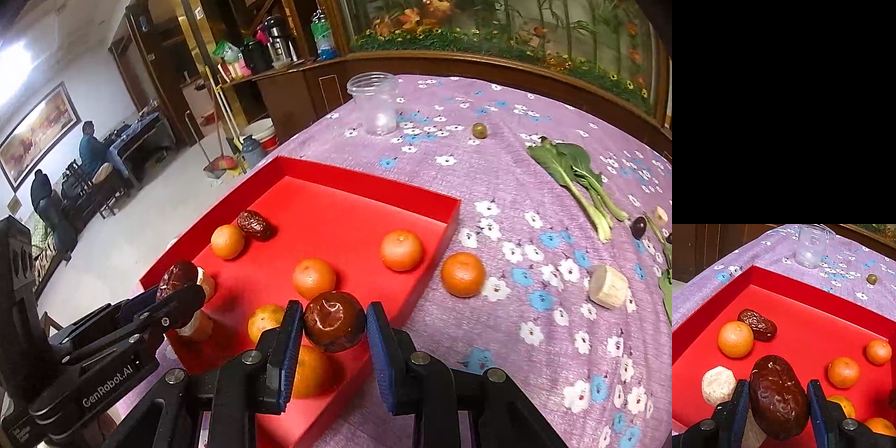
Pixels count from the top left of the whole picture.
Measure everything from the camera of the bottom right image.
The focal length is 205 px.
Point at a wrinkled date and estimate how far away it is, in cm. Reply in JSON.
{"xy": [779, 400], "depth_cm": 9.8}
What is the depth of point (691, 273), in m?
1.461
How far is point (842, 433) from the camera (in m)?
0.072
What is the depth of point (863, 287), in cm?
39.6
